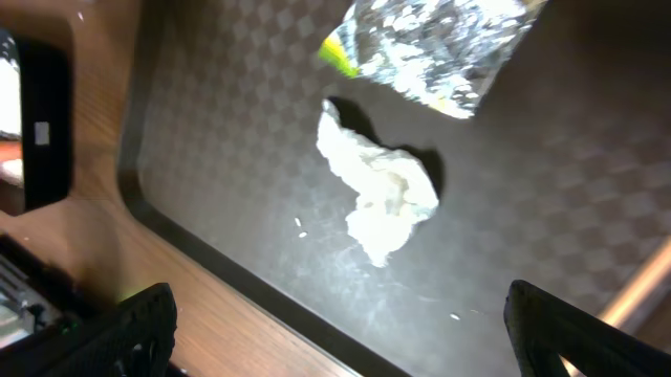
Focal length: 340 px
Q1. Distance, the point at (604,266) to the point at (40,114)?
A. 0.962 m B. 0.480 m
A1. B. 0.480 m

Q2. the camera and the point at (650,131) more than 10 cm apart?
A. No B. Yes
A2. B. Yes

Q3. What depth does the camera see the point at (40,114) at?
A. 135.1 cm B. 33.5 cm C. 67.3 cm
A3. B. 33.5 cm

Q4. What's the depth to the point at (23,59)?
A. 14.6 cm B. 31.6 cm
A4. B. 31.6 cm

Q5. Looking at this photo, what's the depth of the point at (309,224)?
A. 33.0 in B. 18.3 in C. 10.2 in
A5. C. 10.2 in

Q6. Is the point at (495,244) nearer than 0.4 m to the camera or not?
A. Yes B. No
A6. A. Yes

